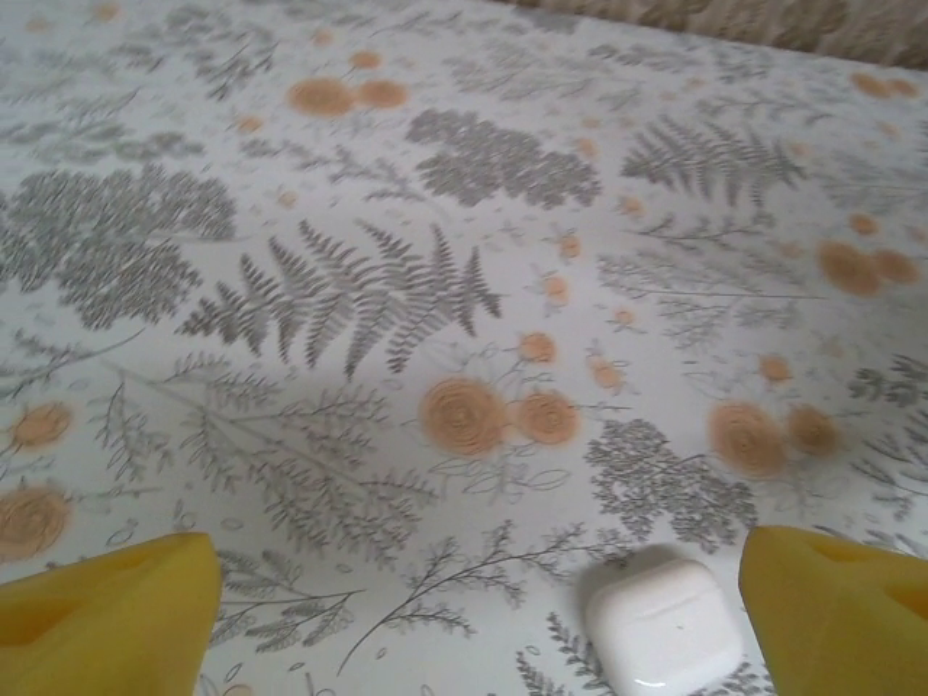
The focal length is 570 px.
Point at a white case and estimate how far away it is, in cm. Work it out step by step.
Pixel: (661, 619)
Opposite edges: (599, 658), (729, 607)
Size in pixels = sqrt((729 - 599)^2 + (658 - 607)^2) = 140 px
Physical size ≈ 5.6 cm
Depth = focal length * physical size / size in pixels = 570 * 5.6 / 140 = 22.8 cm
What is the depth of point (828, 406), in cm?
31.0
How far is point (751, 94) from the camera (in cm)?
47.2
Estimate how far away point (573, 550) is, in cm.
24.2
